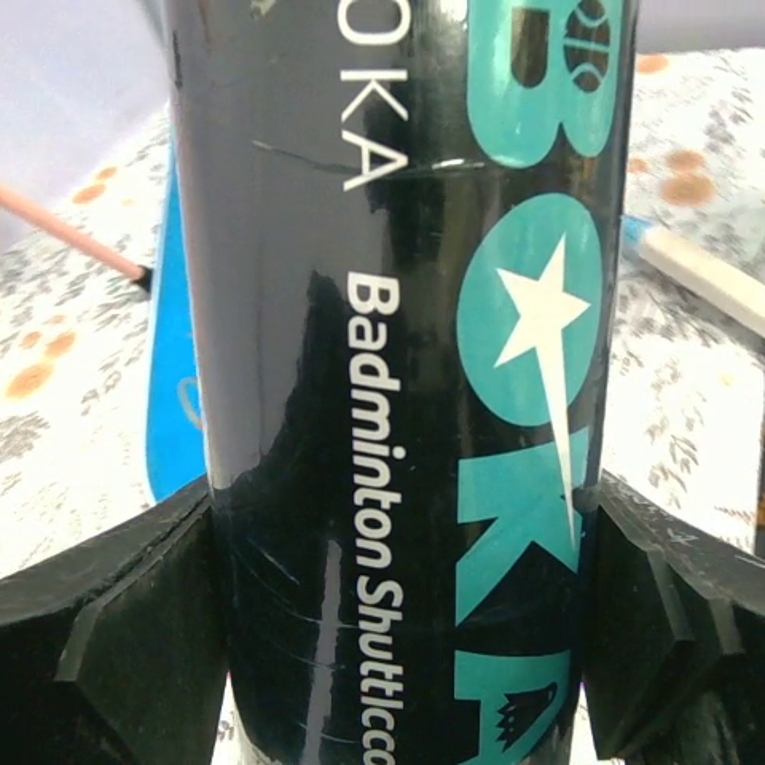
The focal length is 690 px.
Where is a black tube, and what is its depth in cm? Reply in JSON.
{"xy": [400, 131], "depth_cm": 7.4}
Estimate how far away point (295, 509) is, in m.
0.090
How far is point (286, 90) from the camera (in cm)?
7.5
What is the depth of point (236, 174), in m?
0.081
